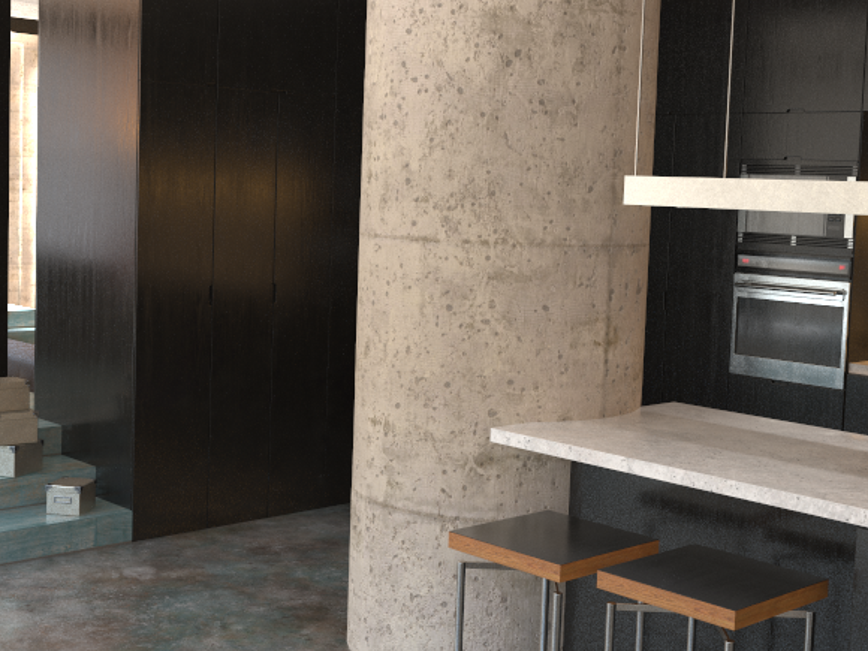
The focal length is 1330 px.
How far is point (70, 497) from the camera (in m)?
6.168
